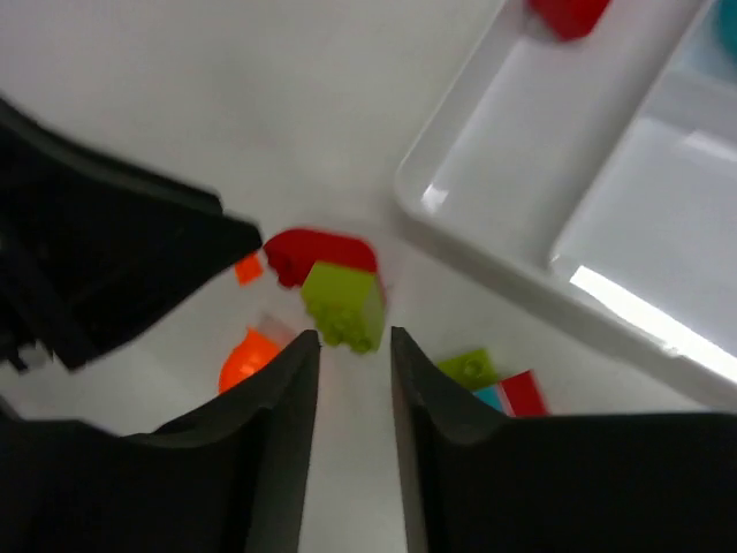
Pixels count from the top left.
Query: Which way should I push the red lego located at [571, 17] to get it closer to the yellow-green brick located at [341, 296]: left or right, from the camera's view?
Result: Left.
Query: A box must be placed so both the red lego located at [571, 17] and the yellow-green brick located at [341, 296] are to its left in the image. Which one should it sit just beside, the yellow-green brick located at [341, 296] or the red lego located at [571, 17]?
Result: The red lego.
